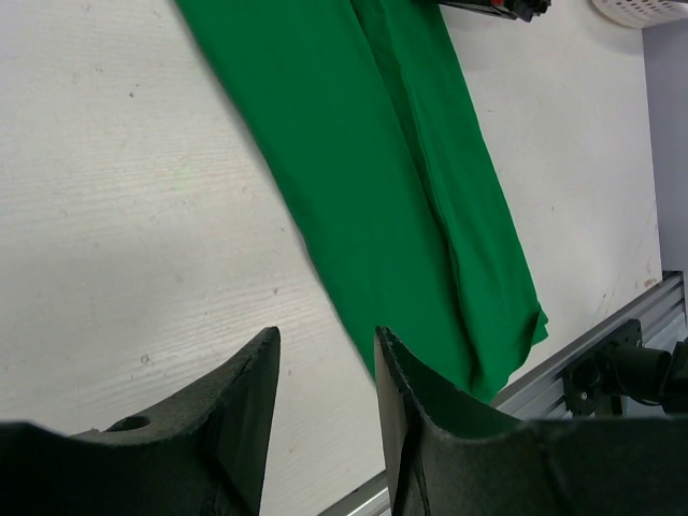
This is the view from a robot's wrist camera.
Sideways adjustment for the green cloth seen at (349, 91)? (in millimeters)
Relative to the jaws, the side-to-side position of the green cloth is 9 millimetres to the right.

